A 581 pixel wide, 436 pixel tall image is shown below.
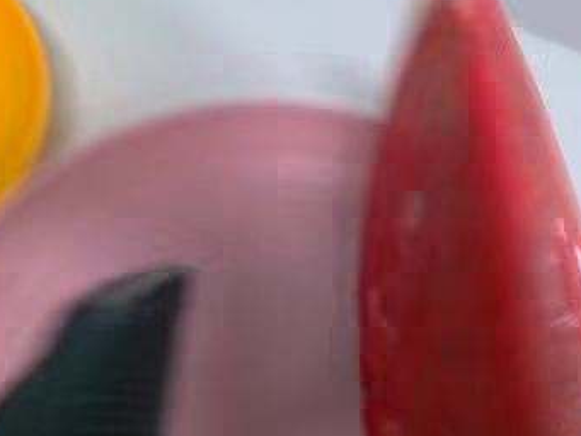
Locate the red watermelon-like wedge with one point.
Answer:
(503, 332)

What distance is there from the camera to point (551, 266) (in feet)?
0.30

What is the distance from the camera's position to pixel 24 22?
0.26m

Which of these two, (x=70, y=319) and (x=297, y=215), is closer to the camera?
(x=70, y=319)

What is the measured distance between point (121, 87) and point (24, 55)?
3.7 centimetres

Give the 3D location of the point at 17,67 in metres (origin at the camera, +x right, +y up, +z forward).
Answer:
(-0.102, 0.056, 0.257)

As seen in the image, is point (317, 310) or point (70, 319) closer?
point (70, 319)

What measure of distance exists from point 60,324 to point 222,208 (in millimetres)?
157

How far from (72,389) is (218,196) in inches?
6.73

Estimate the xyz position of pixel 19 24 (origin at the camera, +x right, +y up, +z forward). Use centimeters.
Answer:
(-10.4, 7.4, 26.5)

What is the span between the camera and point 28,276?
202 mm

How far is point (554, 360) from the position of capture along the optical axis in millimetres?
84

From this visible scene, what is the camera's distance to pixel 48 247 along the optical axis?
8.24 inches

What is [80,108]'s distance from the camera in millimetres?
262

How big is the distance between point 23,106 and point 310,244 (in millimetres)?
116

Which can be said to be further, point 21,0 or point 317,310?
point 21,0

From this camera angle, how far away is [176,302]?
0.10 m

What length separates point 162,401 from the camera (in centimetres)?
8.9
